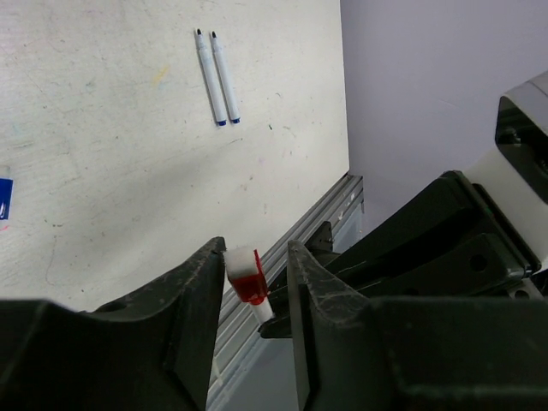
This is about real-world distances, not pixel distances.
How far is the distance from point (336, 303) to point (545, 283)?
0.612ft

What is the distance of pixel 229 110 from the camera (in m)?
0.344

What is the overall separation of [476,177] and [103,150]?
236mm

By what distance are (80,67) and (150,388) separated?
22.2cm

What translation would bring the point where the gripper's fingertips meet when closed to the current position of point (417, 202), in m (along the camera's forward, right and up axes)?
(0.021, 0.081, 0.020)

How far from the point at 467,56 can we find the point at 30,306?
674mm

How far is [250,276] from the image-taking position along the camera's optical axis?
0.426 ft

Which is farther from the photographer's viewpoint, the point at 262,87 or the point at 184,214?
the point at 262,87

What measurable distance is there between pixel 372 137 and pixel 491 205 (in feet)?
1.818

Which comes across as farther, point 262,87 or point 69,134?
point 262,87

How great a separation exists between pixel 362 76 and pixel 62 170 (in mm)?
572

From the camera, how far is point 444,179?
16.4cm

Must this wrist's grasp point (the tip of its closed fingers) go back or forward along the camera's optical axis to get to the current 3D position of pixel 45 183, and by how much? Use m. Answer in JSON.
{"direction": "forward", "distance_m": 0.059}

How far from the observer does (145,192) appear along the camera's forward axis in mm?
274

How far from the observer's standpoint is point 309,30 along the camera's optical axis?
0.481m

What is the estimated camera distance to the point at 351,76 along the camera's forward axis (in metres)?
0.646

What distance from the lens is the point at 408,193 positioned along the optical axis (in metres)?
0.709

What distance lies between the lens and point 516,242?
5.97 inches

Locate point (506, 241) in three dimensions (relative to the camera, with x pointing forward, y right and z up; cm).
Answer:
(14.5, 10.4, -1.5)

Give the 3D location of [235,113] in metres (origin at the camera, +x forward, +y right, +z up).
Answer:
(0.347, -0.033, 0.098)

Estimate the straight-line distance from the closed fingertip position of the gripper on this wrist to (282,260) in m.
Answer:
0.341

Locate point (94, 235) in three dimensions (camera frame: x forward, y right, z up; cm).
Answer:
(24.0, -12.4, -1.9)

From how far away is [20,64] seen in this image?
19.1cm

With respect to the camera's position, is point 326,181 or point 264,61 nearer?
point 264,61

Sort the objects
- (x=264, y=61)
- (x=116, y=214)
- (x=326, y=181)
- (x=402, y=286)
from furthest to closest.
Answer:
1. (x=326, y=181)
2. (x=264, y=61)
3. (x=116, y=214)
4. (x=402, y=286)

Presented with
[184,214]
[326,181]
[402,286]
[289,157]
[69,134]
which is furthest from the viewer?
[326,181]

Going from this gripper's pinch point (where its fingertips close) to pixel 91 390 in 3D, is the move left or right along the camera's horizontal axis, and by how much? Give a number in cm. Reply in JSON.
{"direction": "left", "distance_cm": 2.1}
